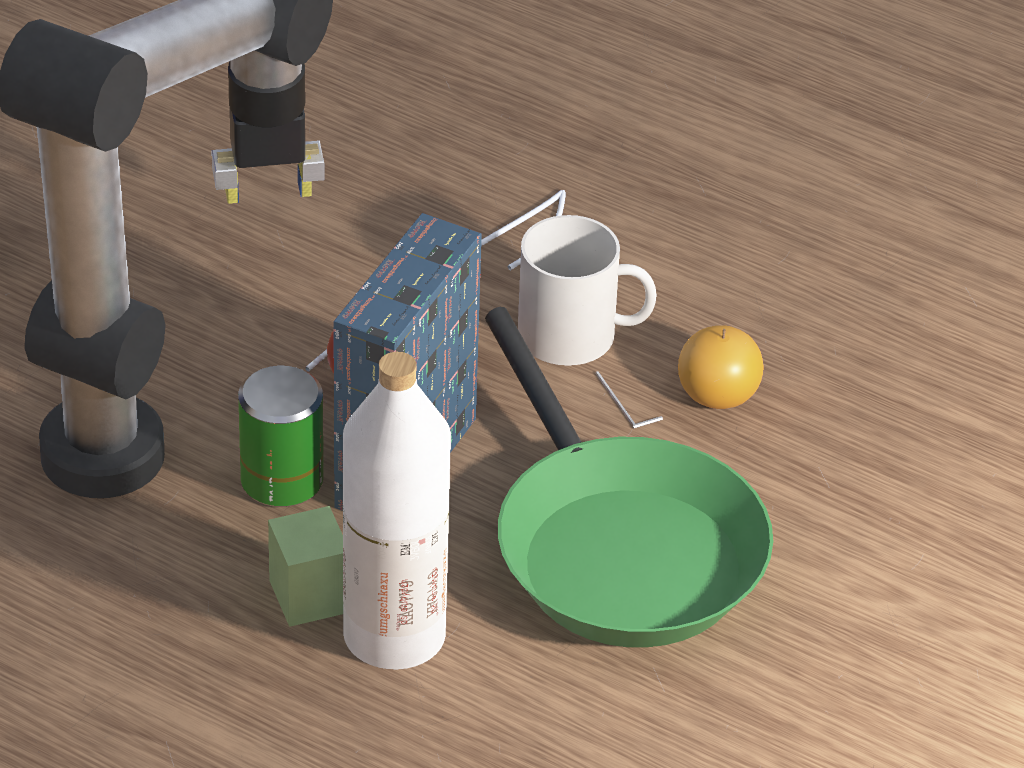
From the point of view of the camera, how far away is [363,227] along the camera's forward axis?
3.55 m

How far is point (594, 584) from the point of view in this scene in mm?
3199

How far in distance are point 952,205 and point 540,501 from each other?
0.60m

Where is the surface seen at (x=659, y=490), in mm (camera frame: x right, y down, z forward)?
(132, 95, 3284)

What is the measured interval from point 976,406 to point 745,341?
0.23 meters

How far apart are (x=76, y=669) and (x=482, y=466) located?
42.9cm

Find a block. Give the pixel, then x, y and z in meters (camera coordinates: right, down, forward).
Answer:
(307, 565), at (-0.173, 0.154, 3.114)

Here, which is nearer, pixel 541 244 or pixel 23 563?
pixel 23 563

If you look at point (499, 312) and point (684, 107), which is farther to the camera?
point (684, 107)

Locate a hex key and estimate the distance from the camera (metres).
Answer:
(623, 409), 3.366 metres

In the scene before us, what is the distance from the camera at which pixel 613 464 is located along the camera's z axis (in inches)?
129.13

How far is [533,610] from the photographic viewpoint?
10.431ft

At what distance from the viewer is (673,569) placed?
10.549 feet

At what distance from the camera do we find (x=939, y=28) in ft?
12.51

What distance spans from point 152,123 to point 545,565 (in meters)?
0.72

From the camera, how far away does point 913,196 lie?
3.61 m

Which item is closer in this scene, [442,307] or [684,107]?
[442,307]

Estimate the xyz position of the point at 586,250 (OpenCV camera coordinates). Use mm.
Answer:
(70, -125, 3428)

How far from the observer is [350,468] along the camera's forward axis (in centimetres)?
299.1
